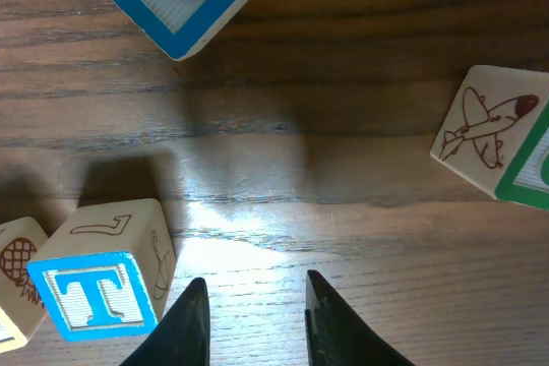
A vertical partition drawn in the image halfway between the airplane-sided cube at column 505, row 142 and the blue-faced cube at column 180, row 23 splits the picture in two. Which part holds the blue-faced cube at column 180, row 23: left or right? left
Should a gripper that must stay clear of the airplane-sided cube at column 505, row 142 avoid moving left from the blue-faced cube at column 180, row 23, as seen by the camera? no
